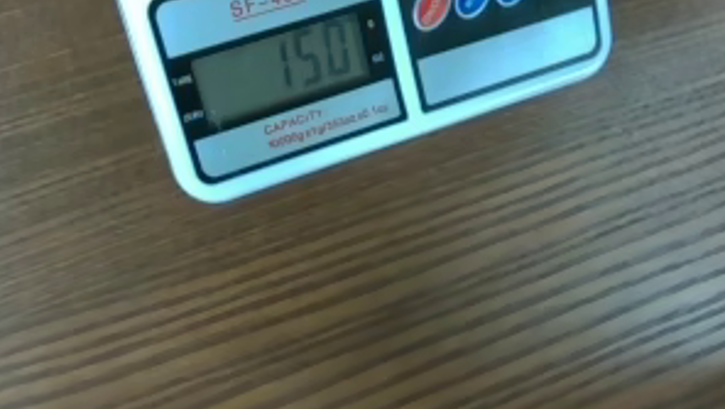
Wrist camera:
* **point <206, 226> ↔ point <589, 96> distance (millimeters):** 143
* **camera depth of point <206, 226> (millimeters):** 248
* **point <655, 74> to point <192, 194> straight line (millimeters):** 175
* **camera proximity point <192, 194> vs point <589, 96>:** point <192, 194>
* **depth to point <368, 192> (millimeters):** 265
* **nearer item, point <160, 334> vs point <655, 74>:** point <160, 334>
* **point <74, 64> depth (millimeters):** 229
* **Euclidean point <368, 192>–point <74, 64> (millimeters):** 101
